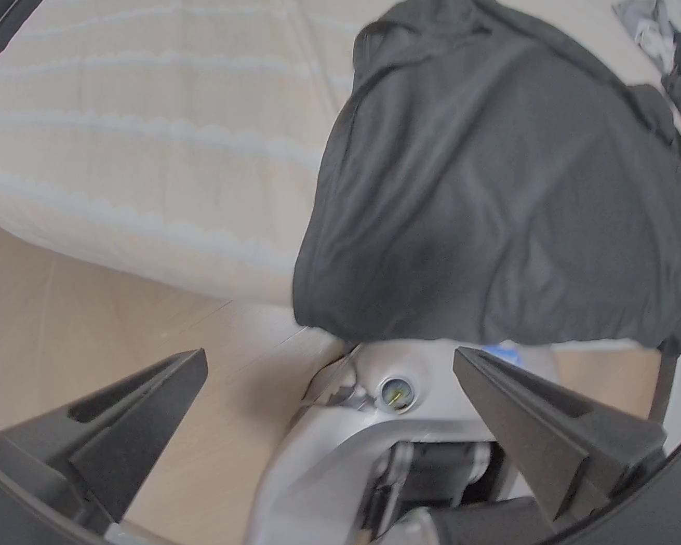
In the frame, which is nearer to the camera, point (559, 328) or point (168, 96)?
point (168, 96)

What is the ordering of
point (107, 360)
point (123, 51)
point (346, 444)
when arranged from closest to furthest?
point (123, 51)
point (346, 444)
point (107, 360)

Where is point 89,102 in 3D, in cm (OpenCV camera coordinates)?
(-24.3, -15.2, 16.1)

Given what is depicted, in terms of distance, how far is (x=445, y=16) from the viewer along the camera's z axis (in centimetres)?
18.9

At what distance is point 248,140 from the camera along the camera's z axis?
175 mm

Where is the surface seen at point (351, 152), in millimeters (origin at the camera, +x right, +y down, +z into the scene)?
(8, -80, 170)

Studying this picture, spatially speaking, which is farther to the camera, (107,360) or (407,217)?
(107,360)

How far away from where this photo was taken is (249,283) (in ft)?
0.598

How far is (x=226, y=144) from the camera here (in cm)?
17.4

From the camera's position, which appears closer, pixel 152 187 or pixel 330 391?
pixel 152 187

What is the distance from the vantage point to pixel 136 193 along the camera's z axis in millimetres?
168

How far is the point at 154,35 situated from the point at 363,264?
1.000 ft

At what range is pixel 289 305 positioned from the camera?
192 millimetres

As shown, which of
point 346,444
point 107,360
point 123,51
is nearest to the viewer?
point 123,51

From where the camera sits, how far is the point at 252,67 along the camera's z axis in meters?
0.174

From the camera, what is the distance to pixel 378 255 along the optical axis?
0.574 feet

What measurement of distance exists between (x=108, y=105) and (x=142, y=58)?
0.190 ft

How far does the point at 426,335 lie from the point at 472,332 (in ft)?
0.123

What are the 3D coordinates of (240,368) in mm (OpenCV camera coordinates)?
(-234, 235, 617)

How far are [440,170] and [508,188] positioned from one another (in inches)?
2.40

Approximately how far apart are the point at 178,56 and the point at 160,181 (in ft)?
0.418

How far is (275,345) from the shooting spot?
2.057 ft

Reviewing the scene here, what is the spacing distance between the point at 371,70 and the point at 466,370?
0.209 m
